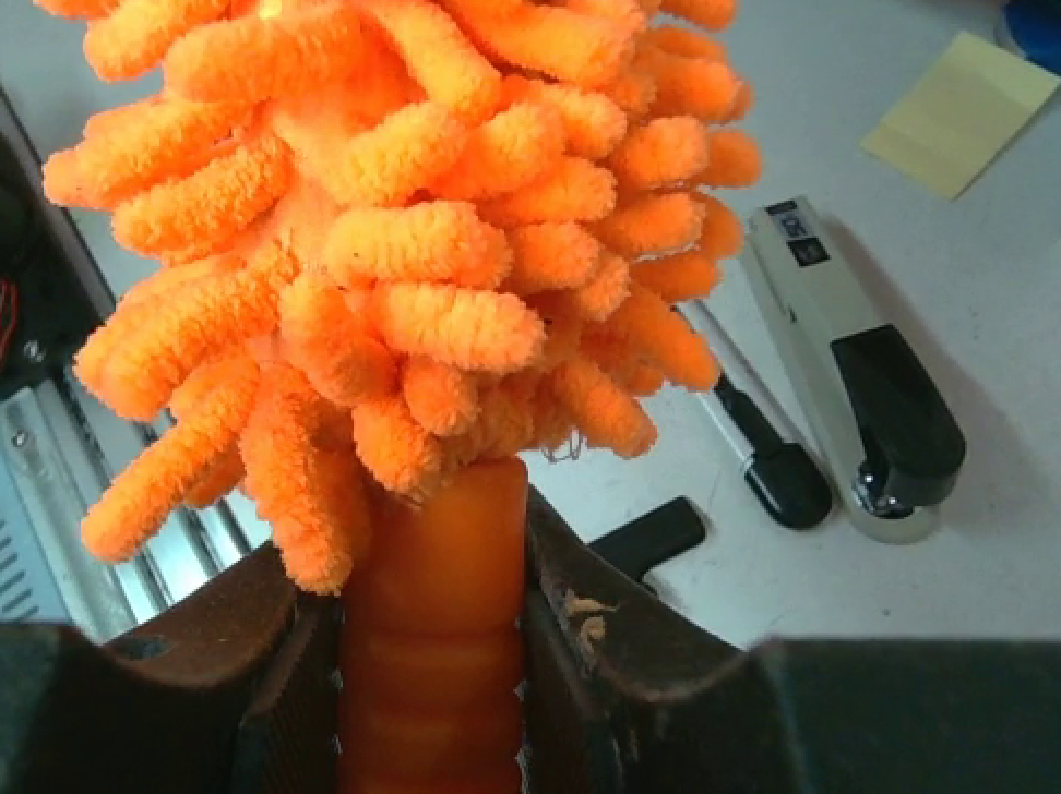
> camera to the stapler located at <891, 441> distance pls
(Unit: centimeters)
30.8
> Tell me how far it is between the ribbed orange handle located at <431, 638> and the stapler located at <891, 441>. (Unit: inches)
10.4
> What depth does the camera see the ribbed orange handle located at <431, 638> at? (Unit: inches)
3.9
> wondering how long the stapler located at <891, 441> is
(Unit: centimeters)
15.0
